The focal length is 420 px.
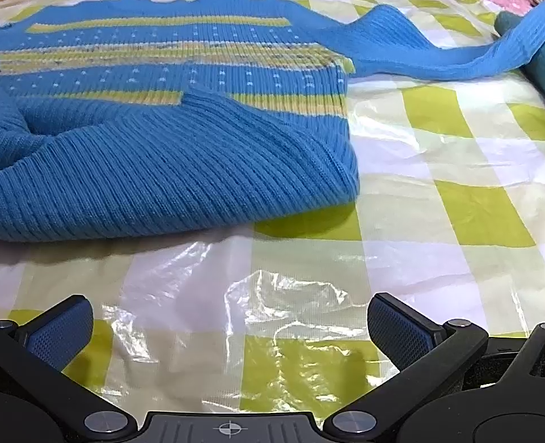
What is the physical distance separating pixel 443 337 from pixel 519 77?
0.392 metres

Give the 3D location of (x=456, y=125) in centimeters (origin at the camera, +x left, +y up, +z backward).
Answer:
(-14.4, 7.2, -30.1)

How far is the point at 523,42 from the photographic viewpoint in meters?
0.340

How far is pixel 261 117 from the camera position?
0.704 ft

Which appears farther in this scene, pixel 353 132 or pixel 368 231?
pixel 353 132

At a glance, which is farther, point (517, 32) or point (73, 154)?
point (517, 32)

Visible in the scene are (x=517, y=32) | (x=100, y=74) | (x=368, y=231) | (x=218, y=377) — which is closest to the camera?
(x=218, y=377)

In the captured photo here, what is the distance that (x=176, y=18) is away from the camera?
388 millimetres

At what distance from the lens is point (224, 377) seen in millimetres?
153

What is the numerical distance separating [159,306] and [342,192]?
10.1 cm

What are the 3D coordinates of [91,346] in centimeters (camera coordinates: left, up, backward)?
(7.3, -5.3, -15.7)

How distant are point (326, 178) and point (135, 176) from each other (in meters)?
0.090

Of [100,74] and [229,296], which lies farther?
[100,74]

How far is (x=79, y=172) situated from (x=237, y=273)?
0.286ft

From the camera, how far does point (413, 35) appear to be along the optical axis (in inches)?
14.47

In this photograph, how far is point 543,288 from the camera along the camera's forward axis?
193mm

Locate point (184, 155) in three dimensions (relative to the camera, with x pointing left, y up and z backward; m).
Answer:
(0.042, 0.032, -0.200)

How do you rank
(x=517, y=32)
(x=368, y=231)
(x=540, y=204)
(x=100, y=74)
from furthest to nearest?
(x=517, y=32) > (x=100, y=74) > (x=540, y=204) > (x=368, y=231)

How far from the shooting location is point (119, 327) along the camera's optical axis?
16.4 centimetres

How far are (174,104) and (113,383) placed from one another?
188 millimetres

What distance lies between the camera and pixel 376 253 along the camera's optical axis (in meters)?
0.203

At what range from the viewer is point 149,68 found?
30.0 cm
